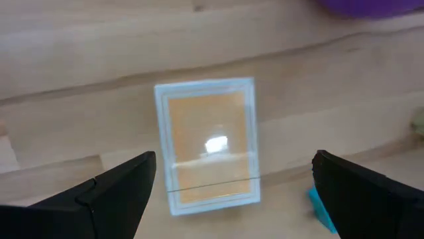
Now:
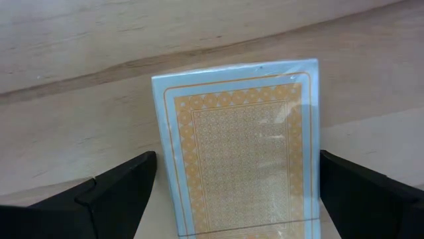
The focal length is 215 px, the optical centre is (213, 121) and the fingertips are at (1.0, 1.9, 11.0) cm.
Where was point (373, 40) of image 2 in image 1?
[288, 69]
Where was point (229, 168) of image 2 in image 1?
[202, 144]
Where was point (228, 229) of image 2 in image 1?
[201, 186]
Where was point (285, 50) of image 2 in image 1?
[236, 71]
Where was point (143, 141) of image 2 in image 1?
[145, 127]
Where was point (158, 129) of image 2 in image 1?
[156, 120]
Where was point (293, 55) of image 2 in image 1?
[240, 75]
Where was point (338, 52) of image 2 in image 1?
[268, 75]
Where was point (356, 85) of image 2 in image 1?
[279, 96]
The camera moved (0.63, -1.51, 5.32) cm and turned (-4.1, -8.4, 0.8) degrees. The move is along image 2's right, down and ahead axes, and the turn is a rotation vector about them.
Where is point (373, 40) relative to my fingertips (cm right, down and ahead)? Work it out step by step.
Same point in image 1: (288, 69)
Lens distortion: small
With the camera's turn undone = (288, 69) rotated by (4.1, 8.4, -0.8) degrees = (327, 47)
Shift in x = 327 - 373 = -46 px
Pixels from centre = 327 - 213 = 114 px
Depth = (focal length × move right - pixels from centre × move ahead) / shift = (215 × 0.63 - 114 × 5.32) / (-46) = (135.45 - 606.48) / (-46) = -471.03 / (-46) = 10.2 cm
Right of the camera = (x - centre x) × depth / focal length = (373 - 213) × 10.2 / 215 = 7.6 cm
Down from the camera = (y - centre y) × depth / focal length = (40 - 121) × 10.2 / 215 = -3.8 cm
From the fingertips = (right, down, depth) - fingertips = (7.6, -3.8, 10.2) - (1.0, 1.9, 11.0) = (6.6, -5.7, -0.8) cm
Would closing now pinch that exact spot? no
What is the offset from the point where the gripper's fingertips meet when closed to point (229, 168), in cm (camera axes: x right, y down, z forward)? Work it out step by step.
Same point in image 1: (202, 144)
Lens distortion: small
With the camera's turn undone = (202, 144) rotated by (4.1, 8.4, -0.8) degrees = (234, 128)
Shift in y = 128 - 168 = -40 px
Pixels from centre = 128 - 121 = 7 px
Depth = (focal length × move down - pixels from centre × move ahead) / shift = (215 × (-1.51) - 7 × 5.32) / (-40) = (-324.65 - 37.24) / (-40) = -361.89 / (-40) = 9.0 cm
Right of the camera = (x - centre x) × depth / focal length = (229 - 213) × 9.0 / 215 = 0.7 cm
Down from the camera = (y - centre y) × depth / focal length = (168 - 121) × 9.0 / 215 = 2.0 cm
From the fingertips = (right, down, depth) - fingertips = (0.7, 2.0, 9.0) - (1.0, 1.9, 11.0) = (-0.3, 0.1, -2.0) cm
Would closing now pinch that exact spot? yes
